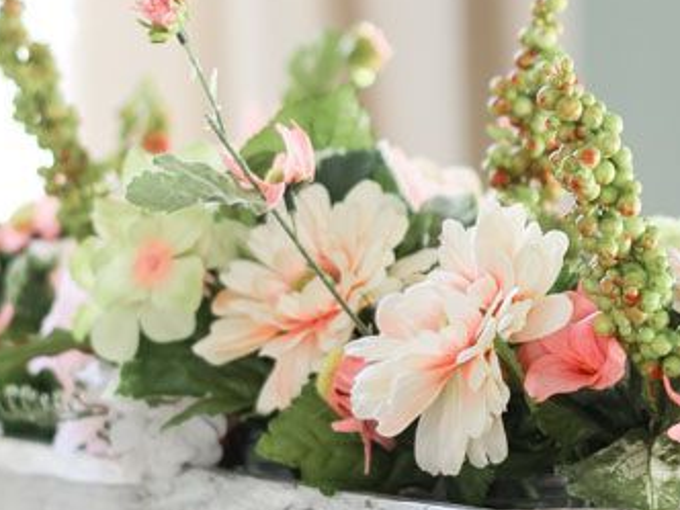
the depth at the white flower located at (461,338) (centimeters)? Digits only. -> 138.0
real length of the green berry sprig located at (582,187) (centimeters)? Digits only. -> 11.9
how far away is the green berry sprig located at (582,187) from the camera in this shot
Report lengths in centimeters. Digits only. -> 134.2
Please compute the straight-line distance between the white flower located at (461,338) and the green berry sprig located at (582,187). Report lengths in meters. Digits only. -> 0.072
